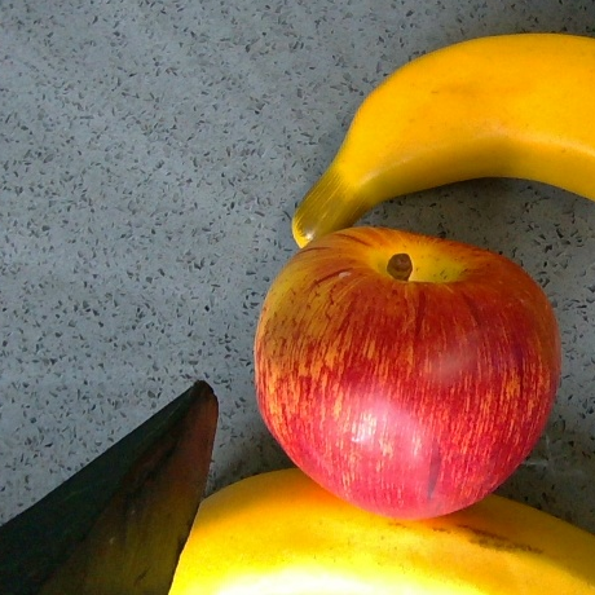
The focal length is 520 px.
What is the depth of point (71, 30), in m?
0.220
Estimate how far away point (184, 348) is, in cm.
18.8
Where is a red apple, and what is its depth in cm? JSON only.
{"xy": [408, 387], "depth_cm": 10.0}
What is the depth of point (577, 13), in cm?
18.4
